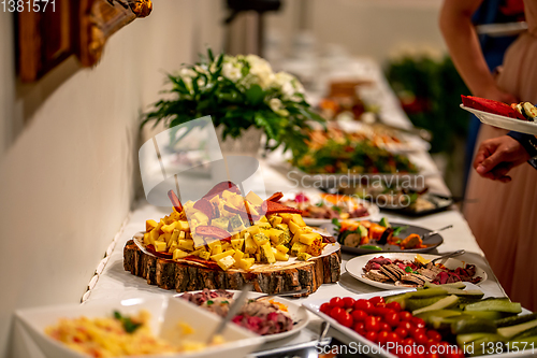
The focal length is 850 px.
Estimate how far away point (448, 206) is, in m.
2.049
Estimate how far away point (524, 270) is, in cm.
190.7
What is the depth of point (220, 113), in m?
2.013
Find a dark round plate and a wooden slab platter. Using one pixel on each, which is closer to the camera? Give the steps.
Dark round plate: at (393, 248), depth ~ 170.8 cm
Wooden slab platter: at (233, 246), depth ~ 148.1 cm
Compare the depths: 148.1 < 170.8
Closer: wooden slab platter
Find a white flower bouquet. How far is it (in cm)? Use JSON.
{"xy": [240, 99], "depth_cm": 200.1}
